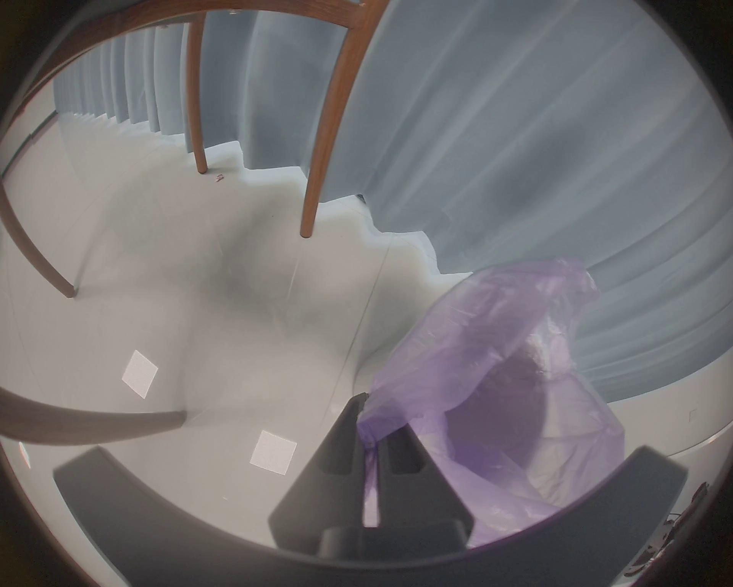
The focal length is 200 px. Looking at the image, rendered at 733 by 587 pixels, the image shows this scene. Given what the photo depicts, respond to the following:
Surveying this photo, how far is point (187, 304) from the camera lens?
267mm

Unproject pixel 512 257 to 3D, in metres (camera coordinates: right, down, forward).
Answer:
(0.385, -0.095, 0.444)

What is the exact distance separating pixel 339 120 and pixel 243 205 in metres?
0.300

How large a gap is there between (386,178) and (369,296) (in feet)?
0.860

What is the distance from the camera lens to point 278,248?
37.8cm

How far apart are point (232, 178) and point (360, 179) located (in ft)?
1.062

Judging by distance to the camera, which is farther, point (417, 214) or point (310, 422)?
point (417, 214)

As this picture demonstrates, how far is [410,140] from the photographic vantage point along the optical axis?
12.13 inches

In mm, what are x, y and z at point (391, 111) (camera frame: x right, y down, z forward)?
(44, -328, 276)

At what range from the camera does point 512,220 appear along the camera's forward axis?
31.2 centimetres

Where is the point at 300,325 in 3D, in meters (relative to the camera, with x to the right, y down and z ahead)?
(-0.119, 0.056, 0.342)

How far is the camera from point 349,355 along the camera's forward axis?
35.5 centimetres

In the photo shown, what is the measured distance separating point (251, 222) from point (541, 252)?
0.672m

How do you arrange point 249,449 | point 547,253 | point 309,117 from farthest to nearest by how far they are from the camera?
point 547,253
point 309,117
point 249,449

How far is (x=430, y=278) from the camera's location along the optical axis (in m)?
0.517

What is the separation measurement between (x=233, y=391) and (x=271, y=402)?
63mm

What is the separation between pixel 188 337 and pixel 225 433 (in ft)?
0.535

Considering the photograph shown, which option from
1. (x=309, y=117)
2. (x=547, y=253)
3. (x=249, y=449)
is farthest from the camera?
(x=547, y=253)

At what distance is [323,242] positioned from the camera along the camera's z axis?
16.85 inches

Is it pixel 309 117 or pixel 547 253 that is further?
pixel 547 253

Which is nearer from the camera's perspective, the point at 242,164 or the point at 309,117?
the point at 309,117

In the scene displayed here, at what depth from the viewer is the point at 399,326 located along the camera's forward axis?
0.424 metres

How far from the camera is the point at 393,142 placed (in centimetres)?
34.6
